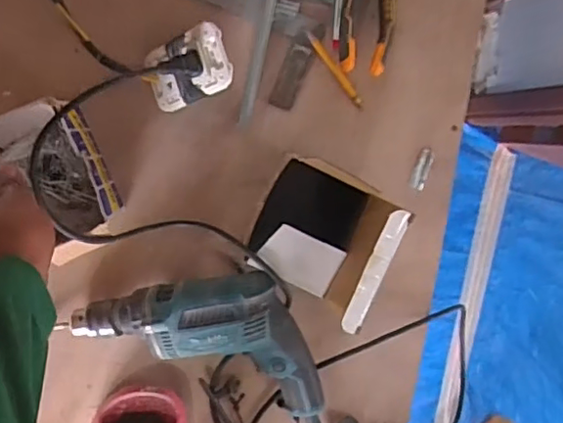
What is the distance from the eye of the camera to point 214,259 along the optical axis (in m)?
0.648

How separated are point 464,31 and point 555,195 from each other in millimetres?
878

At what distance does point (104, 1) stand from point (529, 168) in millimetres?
1059

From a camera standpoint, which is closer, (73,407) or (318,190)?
(318,190)

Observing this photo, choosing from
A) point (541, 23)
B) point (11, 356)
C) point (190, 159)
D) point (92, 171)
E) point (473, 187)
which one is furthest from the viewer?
point (473, 187)

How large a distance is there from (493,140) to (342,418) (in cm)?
85.4

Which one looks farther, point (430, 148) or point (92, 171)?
point (430, 148)

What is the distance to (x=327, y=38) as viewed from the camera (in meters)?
0.631

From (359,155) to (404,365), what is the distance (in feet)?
0.843

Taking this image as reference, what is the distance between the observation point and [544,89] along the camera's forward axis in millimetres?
1052

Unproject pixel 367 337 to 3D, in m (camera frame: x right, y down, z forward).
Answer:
(0.099, 0.146, 0.686)

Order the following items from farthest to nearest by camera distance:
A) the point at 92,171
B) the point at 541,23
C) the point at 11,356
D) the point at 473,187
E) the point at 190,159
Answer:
the point at 473,187, the point at 541,23, the point at 190,159, the point at 92,171, the point at 11,356

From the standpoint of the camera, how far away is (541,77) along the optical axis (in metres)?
1.055

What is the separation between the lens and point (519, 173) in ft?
4.417

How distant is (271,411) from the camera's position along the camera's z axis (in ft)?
2.334

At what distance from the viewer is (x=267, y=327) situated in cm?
59.7

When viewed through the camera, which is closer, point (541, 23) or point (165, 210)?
point (165, 210)

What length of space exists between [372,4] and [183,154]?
10.05 inches

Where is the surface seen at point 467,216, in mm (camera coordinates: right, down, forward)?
(420, 12, 1347)

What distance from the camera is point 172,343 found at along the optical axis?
600 mm

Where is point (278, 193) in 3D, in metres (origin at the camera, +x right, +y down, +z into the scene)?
(-0.004, -0.018, 0.581)

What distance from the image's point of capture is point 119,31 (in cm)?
60.2

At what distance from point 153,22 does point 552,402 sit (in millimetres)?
1316
